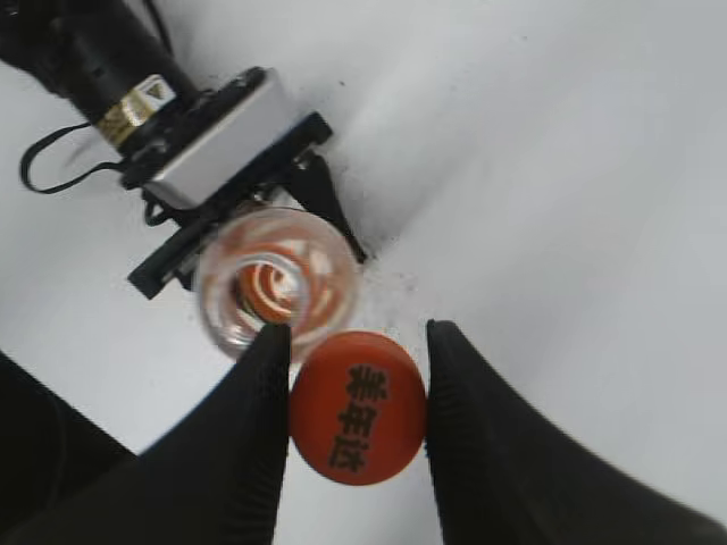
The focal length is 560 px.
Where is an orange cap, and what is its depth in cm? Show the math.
Location: (357, 396)
Edge pixels: (357, 332), (357, 484)
Apparent size = 484 - 332 = 152 px
Real size ≈ 2.9 cm
Distance = focal length · real size / apparent size = 560 · 2.9 / 152 = 10.7 cm
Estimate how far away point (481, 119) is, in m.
0.385
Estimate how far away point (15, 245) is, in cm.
38.1
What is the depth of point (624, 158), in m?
0.386
